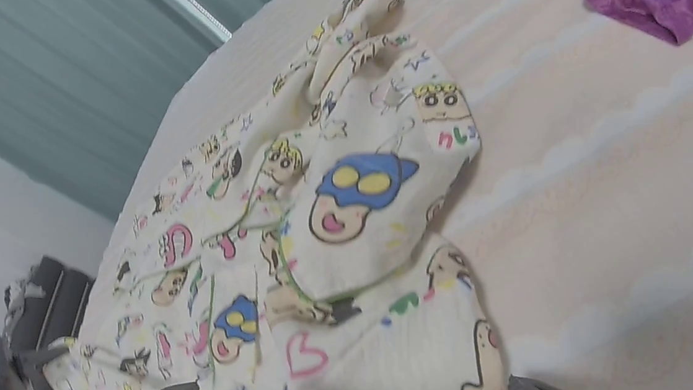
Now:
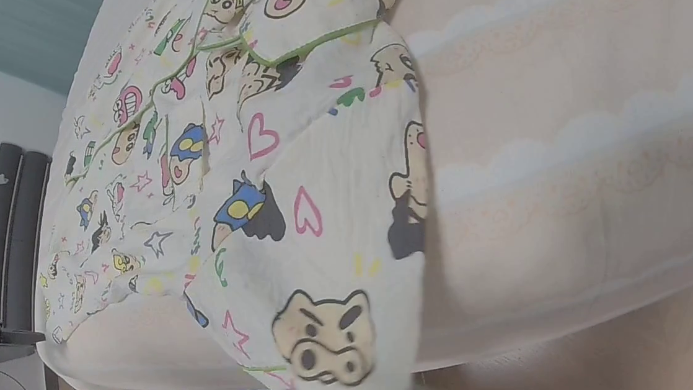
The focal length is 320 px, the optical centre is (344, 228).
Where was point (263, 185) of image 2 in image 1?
moved
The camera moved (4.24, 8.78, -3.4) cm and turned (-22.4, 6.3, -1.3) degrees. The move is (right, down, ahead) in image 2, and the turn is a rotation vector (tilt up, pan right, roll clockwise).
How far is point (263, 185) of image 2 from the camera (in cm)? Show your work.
In image 1: it moved, so can't triangulate
Depth ≈ 15.2 cm
